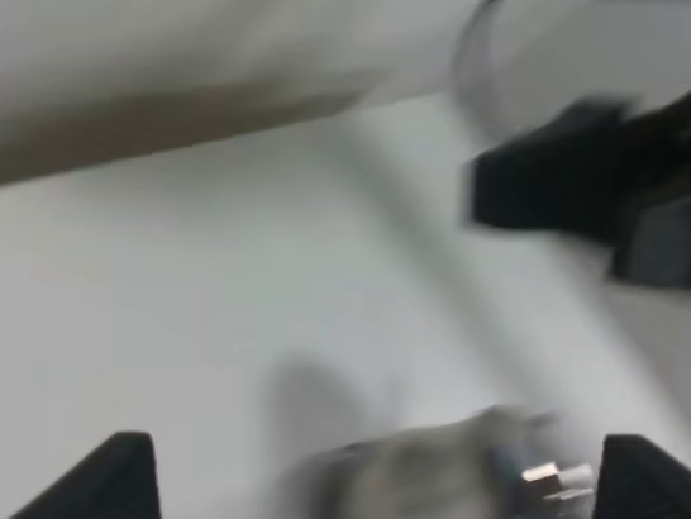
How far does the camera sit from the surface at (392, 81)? 22.5in
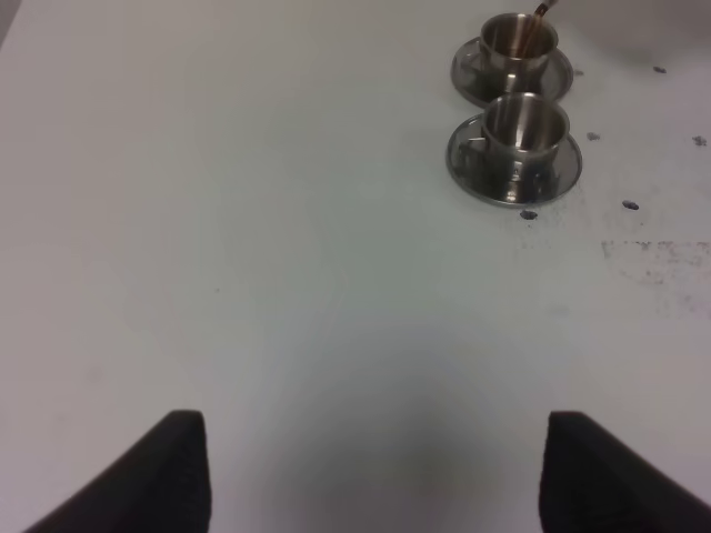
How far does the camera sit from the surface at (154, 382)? 15.1in
